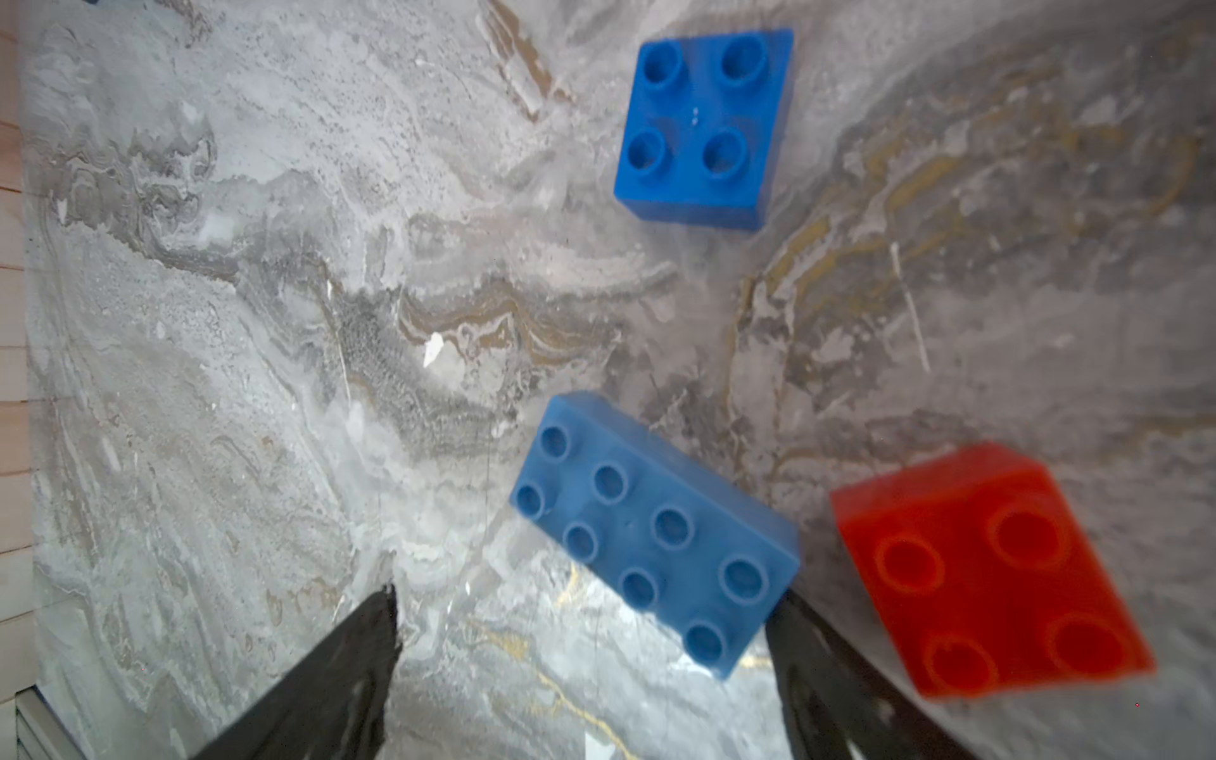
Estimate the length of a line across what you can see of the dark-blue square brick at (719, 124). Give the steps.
True size ≈ 3.3 cm
Edge pixels: (629, 108), (777, 135)
Size in pixels = √((777 − 629)² + (135 − 108)²) = 150 px
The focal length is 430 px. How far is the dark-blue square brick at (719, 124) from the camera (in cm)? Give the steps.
Depth = focal length × true size / size in pixels = 430 × 3.3 / 150 = 9.5 cm
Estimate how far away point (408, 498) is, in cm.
16.0
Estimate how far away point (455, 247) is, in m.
0.145
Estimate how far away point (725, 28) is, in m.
0.104
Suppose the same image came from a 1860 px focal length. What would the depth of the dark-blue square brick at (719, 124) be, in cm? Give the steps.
Depth = focal length × true size / size in pixels = 1860 × 3.3 / 150 = 40.9 cm
